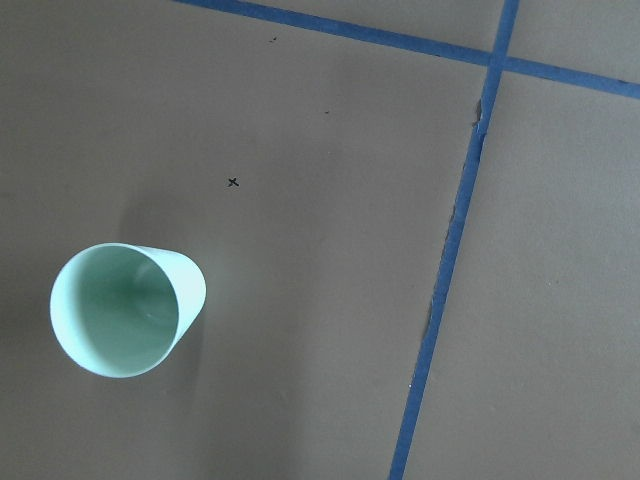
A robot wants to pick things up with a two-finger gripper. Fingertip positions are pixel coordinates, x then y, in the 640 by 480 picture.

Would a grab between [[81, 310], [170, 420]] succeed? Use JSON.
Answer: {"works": false, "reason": "finger_hits_object"}

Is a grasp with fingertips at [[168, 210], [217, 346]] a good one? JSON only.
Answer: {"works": false, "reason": "slips"}

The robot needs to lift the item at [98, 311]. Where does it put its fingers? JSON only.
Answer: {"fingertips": [[137, 232], [187, 349]]}

